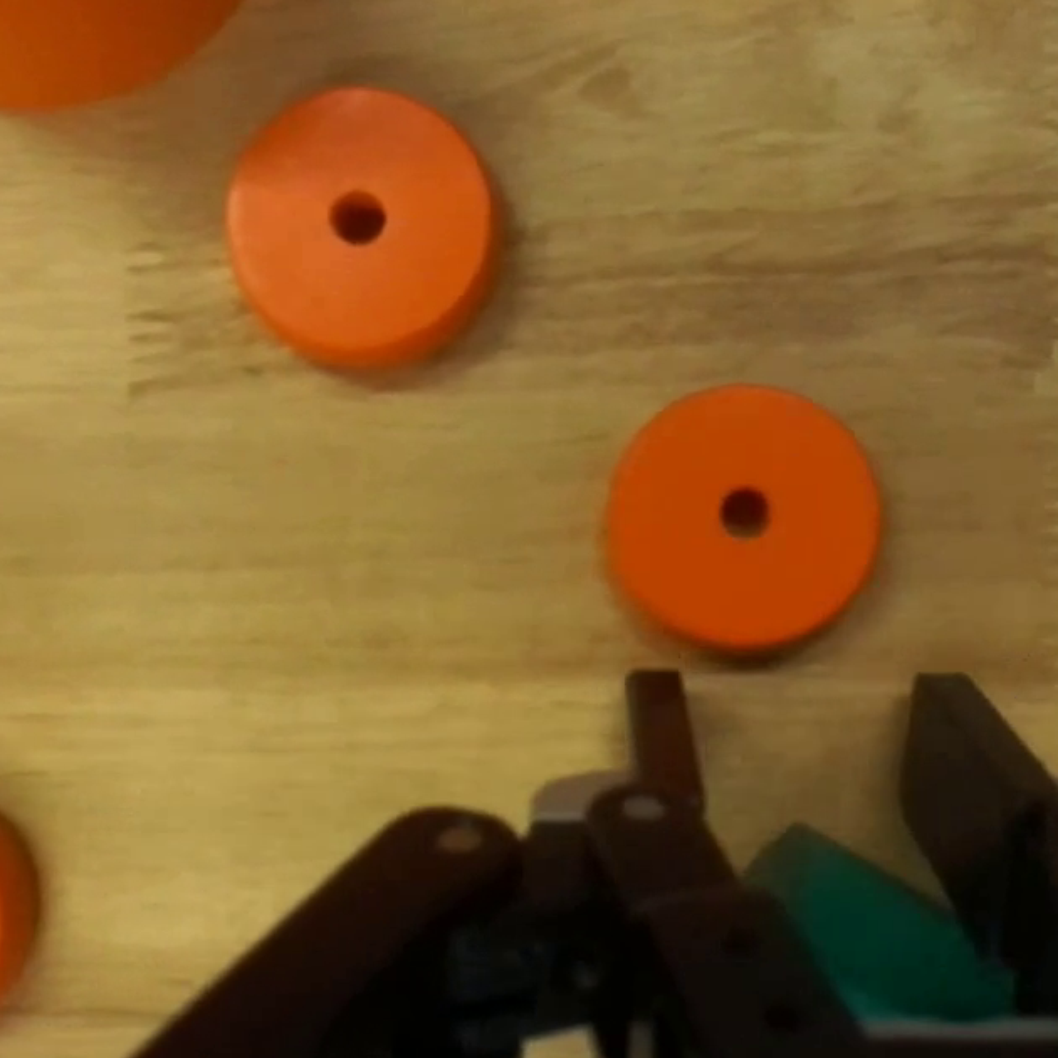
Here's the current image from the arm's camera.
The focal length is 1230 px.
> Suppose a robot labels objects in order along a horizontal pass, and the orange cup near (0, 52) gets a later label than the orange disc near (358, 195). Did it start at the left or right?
right
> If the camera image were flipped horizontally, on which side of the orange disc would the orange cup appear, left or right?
right
